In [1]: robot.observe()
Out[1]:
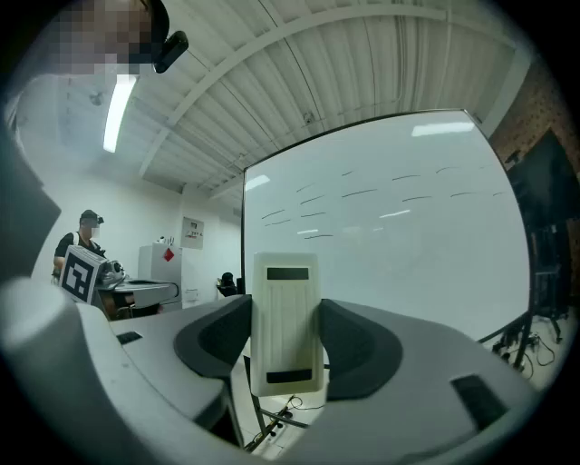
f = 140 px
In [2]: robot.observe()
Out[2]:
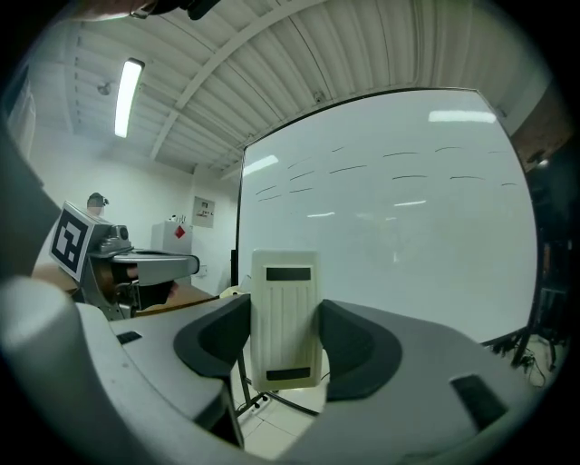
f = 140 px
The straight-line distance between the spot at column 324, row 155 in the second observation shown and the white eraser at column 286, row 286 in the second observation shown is 47.4 centimetres.
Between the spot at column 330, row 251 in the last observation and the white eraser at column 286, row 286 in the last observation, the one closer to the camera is the white eraser at column 286, row 286 in the last observation.
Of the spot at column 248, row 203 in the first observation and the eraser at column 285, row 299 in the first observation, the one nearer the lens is the eraser at column 285, row 299 in the first observation.
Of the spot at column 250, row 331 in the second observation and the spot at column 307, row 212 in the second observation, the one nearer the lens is the spot at column 250, row 331 in the second observation.
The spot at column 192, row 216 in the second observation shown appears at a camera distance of 229.8 centimetres.
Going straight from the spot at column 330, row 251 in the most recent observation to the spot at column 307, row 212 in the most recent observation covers 15.1 centimetres.
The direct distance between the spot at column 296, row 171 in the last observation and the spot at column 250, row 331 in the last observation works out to 50.7 centimetres.
